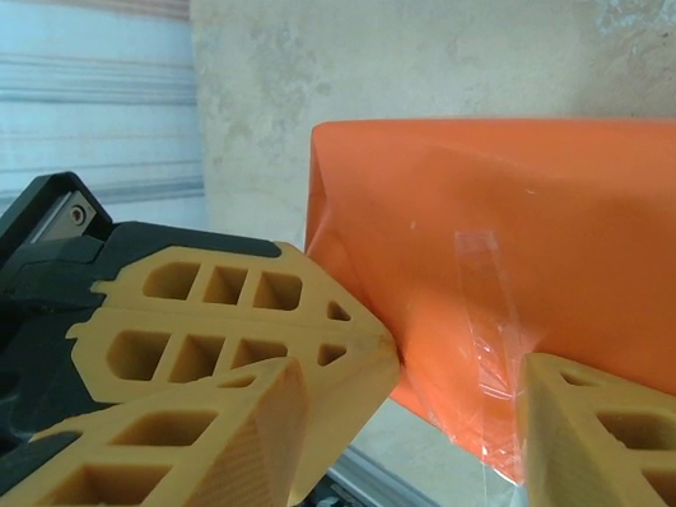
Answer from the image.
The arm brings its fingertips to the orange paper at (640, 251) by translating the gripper 3.5 cm to the right, 3.2 cm up and 0.5 cm back.
